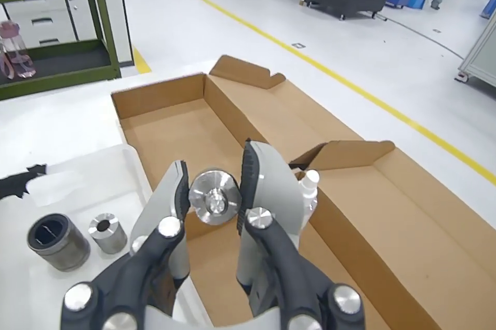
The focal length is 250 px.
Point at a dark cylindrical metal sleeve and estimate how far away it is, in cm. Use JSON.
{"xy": [57, 244], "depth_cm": 29.2}
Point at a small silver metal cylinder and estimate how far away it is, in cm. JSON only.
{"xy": [107, 233], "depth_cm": 32.3}
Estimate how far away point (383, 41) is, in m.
2.812
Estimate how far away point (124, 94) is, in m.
0.520
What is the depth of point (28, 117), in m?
0.558
